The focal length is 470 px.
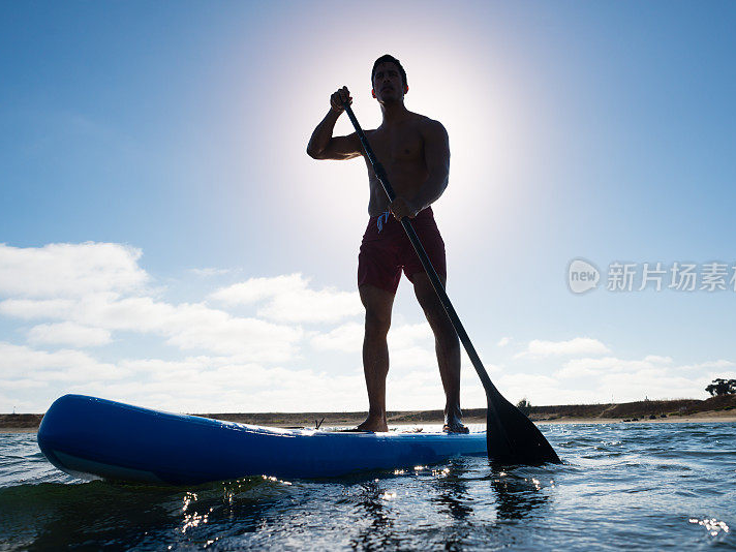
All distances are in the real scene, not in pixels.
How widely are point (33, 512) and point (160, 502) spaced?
0.52 meters

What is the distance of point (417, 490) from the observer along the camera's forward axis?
241cm

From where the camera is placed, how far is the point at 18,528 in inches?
72.6

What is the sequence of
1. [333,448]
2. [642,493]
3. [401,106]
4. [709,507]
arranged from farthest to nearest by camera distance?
[401,106] > [333,448] > [642,493] > [709,507]

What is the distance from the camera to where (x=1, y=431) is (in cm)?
5038

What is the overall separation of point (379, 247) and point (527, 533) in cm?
294

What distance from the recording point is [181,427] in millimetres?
2449

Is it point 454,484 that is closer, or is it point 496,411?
point 454,484

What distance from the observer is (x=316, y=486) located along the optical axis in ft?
8.46

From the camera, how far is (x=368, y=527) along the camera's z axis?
169cm

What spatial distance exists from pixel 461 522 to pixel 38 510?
6.17 ft

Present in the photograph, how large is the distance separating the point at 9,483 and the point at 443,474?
292 cm

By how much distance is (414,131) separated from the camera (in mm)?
4412

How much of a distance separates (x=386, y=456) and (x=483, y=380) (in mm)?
932

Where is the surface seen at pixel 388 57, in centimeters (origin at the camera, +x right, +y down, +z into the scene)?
(20, -209, 446)

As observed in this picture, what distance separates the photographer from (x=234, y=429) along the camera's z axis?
104 inches

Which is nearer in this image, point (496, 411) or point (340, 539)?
point (340, 539)

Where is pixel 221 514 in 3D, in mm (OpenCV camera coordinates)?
(-607, 993, 1981)

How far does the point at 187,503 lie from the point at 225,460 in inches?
12.9

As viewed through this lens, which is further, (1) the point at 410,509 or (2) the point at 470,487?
(2) the point at 470,487

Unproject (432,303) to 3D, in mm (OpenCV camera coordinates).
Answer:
(598, 248, 4282)

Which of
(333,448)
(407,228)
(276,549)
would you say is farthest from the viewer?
(407,228)

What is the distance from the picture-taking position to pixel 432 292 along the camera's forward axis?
4.30m
